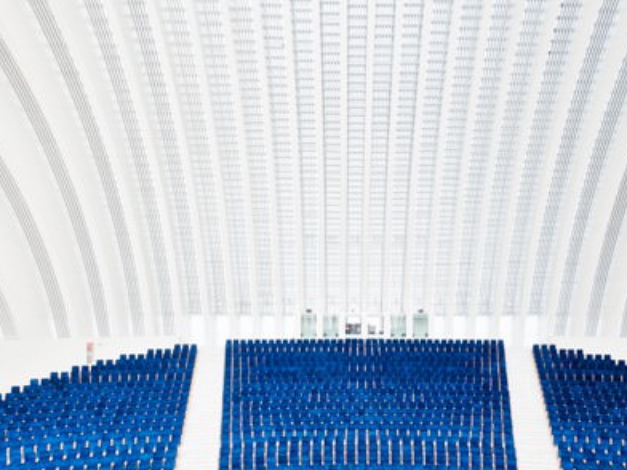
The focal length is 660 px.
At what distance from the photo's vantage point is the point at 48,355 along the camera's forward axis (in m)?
19.3

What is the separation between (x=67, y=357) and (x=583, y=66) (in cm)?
1637

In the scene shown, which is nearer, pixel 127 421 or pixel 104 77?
pixel 127 421

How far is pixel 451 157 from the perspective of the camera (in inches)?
792

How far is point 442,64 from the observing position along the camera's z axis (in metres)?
18.0

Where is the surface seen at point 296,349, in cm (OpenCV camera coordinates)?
(-41, 344, 1924)

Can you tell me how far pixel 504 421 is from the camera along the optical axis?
14.2m

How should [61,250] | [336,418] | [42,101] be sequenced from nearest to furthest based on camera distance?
[336,418]
[42,101]
[61,250]

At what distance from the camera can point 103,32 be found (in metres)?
17.7

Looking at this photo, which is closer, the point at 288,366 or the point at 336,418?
the point at 336,418

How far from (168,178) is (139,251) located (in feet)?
8.28

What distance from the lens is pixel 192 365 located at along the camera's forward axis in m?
18.6

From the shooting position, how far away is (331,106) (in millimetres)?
19199

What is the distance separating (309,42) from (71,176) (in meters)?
7.28

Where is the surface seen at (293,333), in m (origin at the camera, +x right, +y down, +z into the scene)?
(-0.61, 3.68, 23.87)

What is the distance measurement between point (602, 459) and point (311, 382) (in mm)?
7273

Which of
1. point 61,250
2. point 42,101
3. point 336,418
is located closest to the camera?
point 336,418

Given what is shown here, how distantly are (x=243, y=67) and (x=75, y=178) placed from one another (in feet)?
17.8

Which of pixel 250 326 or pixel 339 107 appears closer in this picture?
pixel 339 107

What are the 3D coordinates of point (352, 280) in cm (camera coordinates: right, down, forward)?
(147, 172, 2313)

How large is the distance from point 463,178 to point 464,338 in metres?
6.30

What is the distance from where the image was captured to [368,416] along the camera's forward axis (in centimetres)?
1444

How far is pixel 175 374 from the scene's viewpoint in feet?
58.6
